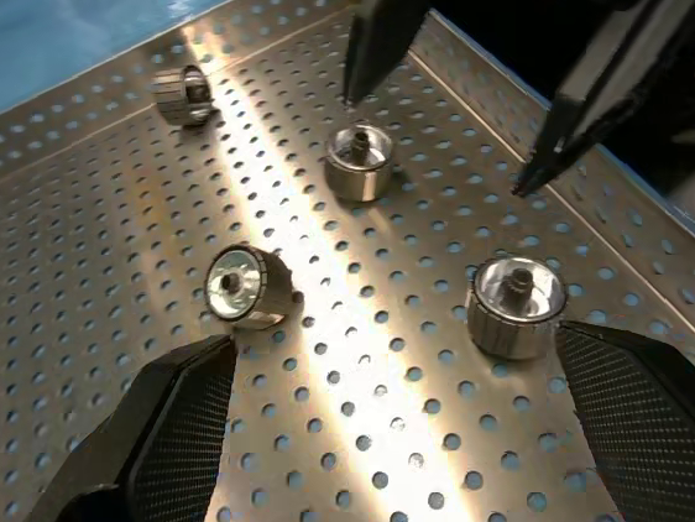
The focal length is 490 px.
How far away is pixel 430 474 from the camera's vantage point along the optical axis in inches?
6.92

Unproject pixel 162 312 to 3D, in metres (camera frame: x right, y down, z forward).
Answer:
(-0.094, 0.026, 0.247)

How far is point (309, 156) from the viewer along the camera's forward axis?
10.95 inches

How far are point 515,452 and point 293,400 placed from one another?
0.293 ft

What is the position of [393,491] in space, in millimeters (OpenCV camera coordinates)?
(17, 86, 176)

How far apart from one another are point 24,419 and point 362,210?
0.198 m

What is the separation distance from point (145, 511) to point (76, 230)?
281 millimetres

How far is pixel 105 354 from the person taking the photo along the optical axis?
243 mm

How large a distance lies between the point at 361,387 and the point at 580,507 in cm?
8.8

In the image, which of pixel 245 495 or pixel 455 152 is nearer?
pixel 245 495

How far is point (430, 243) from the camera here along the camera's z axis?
228 millimetres

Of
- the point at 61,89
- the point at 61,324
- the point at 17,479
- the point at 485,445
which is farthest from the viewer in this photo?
the point at 61,89

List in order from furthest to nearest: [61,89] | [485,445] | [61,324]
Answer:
[61,89], [61,324], [485,445]

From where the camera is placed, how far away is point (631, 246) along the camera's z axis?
0.204 metres

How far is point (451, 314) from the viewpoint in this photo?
0.207 meters

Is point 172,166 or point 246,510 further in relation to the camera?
point 172,166

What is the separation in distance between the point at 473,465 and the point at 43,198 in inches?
12.37

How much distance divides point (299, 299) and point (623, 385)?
0.546 feet

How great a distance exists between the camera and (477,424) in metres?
0.181

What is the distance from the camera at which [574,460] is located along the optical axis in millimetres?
167

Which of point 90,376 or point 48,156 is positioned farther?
point 48,156

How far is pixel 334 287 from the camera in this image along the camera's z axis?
8.95 inches

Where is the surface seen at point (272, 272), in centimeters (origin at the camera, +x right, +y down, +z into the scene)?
(-3.4, 0.6, 22.0)
